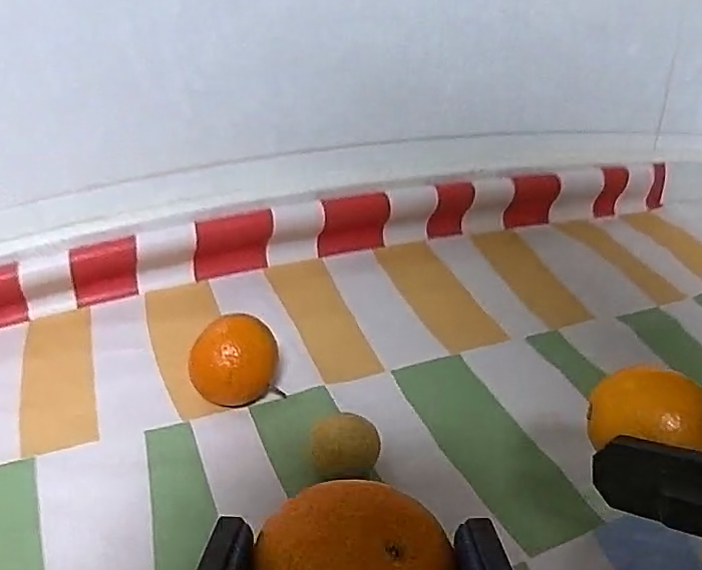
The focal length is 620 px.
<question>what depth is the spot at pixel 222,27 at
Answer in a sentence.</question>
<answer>From where the picture was taken, the spot at pixel 222,27 is about 30.7 cm away.</answer>
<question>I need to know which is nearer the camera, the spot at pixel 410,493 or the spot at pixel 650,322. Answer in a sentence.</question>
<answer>Of the spot at pixel 410,493 and the spot at pixel 650,322, the one in front from the camera's view is the spot at pixel 410,493.</answer>
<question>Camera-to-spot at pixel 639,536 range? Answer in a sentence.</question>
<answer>From the viewpoint of this photo, the spot at pixel 639,536 is 21.0 cm away.</answer>
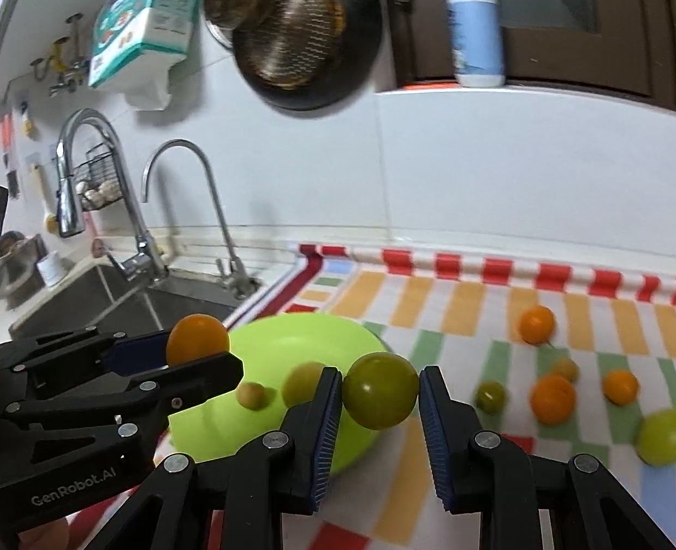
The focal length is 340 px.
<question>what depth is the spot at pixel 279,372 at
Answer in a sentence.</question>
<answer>From where the picture was taken, the spot at pixel 279,372 is about 32.9 cm away.</answer>
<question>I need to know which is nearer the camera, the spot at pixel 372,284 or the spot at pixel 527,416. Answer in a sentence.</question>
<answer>Of the spot at pixel 372,284 and the spot at pixel 527,416, the one in front from the camera's view is the spot at pixel 527,416.</answer>
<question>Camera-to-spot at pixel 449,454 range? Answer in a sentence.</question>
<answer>From the viewpoint of this photo, the spot at pixel 449,454 is 7.1 cm away.</answer>
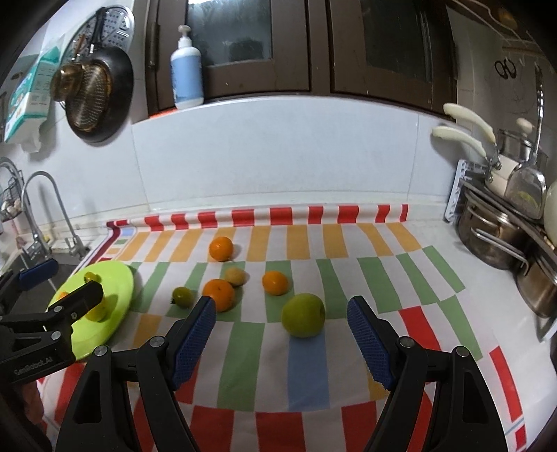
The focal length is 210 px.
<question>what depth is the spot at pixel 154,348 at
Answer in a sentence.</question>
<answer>From where the picture was taken, the spot at pixel 154,348 is about 6.4 cm away.</answer>
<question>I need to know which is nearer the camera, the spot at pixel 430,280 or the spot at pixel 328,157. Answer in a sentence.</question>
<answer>Of the spot at pixel 430,280 and the spot at pixel 328,157, the one in front from the camera's view is the spot at pixel 430,280.</answer>
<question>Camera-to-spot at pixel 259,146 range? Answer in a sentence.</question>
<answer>From the viewpoint of this photo, the spot at pixel 259,146 is 36.5 cm away.</answer>
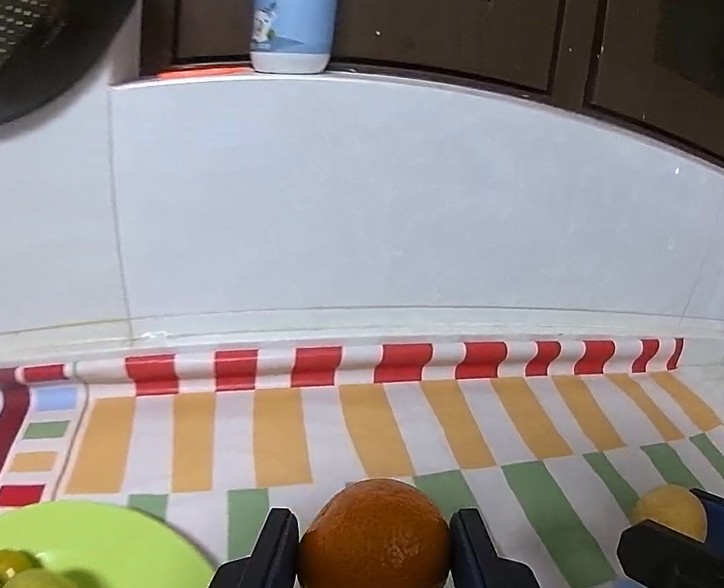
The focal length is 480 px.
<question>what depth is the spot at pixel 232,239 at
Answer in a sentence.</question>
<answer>From where the picture was taken, the spot at pixel 232,239 is about 35.4 cm away.</answer>
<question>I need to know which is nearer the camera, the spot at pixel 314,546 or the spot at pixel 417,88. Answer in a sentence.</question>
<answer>Of the spot at pixel 314,546 and the spot at pixel 417,88, the one in front from the camera's view is the spot at pixel 314,546.</answer>
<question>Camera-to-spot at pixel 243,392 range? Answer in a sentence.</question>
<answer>From the viewpoint of this photo, the spot at pixel 243,392 is 38.2 cm away.</answer>
